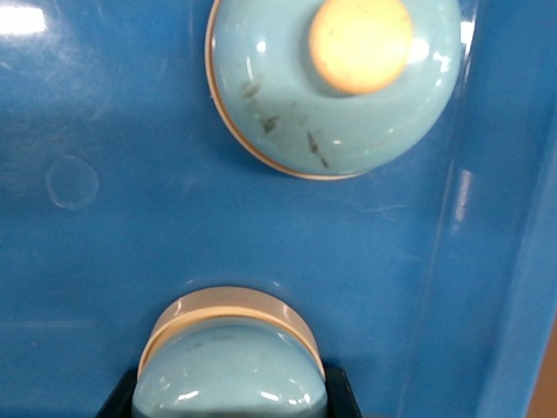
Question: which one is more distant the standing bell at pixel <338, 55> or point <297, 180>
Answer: point <297, 180>

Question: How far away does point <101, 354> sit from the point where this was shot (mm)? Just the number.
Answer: 147

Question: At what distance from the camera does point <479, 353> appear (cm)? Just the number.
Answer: 12.9

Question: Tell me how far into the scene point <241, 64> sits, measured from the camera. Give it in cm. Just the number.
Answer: 9.7

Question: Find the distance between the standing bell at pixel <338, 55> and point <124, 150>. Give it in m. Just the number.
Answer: 0.074

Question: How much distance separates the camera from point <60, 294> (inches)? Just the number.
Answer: 5.6

